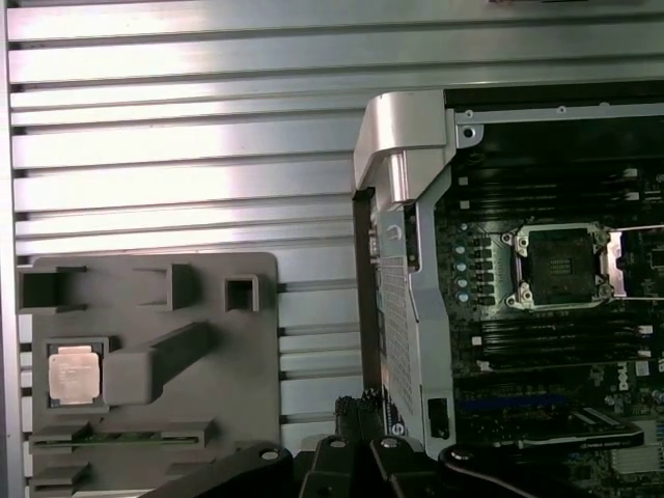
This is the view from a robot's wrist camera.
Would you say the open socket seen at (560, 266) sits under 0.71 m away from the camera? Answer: Yes
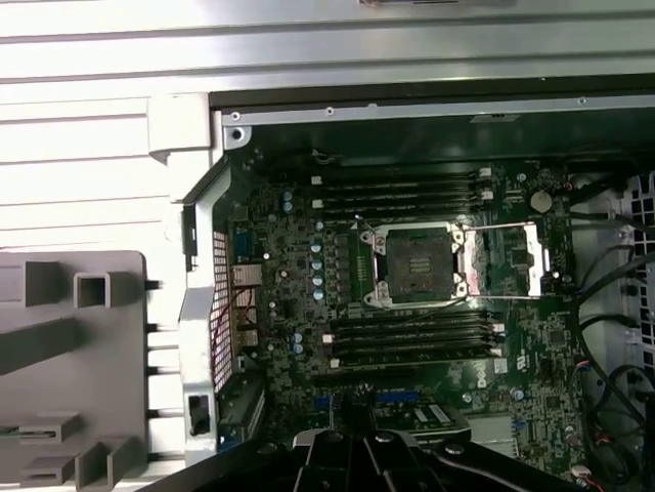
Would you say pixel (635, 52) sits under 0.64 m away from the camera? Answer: Yes
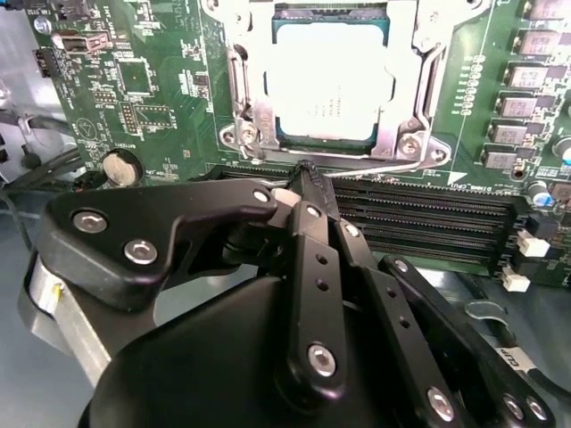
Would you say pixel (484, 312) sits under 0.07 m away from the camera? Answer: No
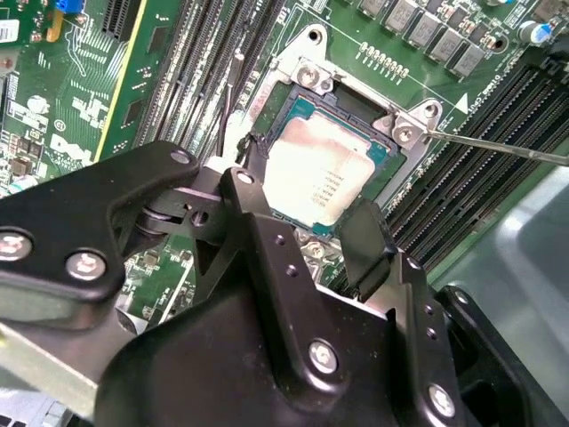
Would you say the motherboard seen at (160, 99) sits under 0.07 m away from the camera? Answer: No
